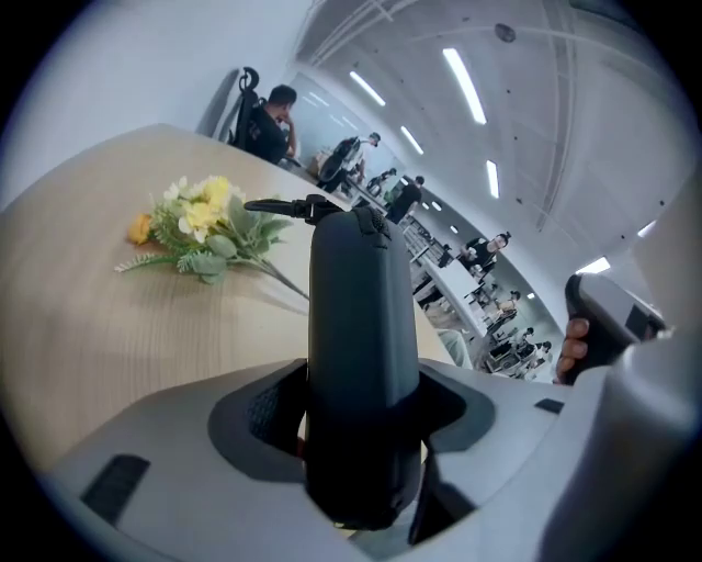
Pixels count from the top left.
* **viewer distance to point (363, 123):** 11 ft.
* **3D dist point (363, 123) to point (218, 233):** 17 ft.
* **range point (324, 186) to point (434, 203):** 11 ft.
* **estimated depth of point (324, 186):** 8 ft.
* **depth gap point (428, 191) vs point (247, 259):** 14 ft.
